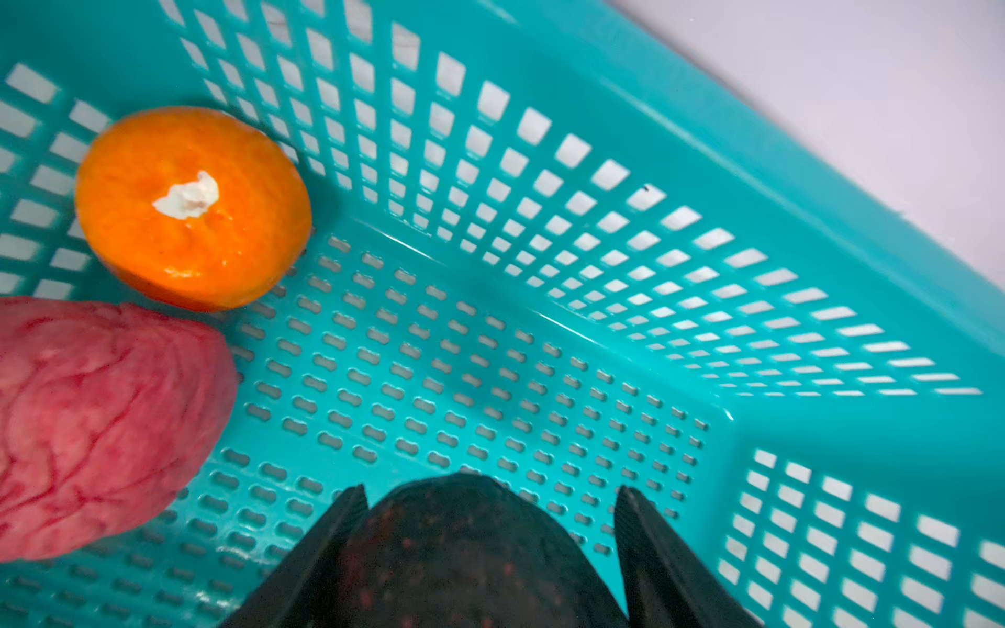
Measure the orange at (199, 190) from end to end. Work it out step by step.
Actual span ~ 6.0 cm
Endpoints: (146, 295), (237, 119)
Span in pixels = sqrt((237 - 146)**2 + (295 - 119)**2) = 198 px
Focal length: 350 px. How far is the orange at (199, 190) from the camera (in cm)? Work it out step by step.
Distance from the camera = focal length * actual span / span in pixels = 350 * 6.0 / 198 = 10.6 cm
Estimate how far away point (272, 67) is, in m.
0.098
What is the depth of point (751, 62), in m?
0.189
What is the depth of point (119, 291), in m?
0.134
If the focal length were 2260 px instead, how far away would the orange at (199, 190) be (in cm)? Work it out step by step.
Distance from the camera = focal length * actual span / span in pixels = 2260 * 6.0 / 198 = 68.5 cm
